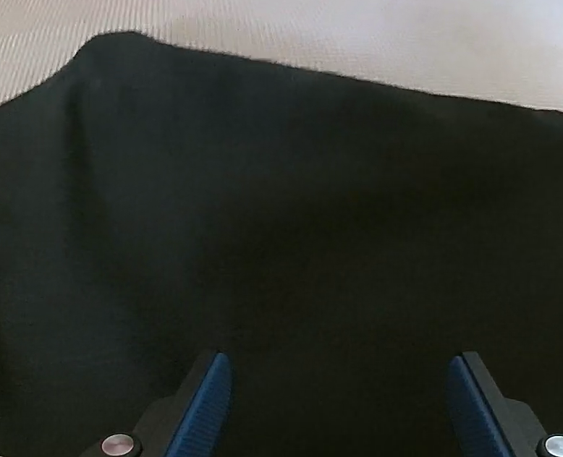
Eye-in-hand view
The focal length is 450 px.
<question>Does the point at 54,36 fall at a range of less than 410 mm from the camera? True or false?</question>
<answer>true</answer>
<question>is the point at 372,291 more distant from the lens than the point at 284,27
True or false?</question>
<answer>false</answer>
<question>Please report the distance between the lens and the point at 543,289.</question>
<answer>168 mm</answer>
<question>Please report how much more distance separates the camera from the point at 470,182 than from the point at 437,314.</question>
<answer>34 mm</answer>
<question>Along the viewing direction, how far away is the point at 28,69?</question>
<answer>184 mm</answer>
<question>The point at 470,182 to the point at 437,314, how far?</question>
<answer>69 mm</answer>
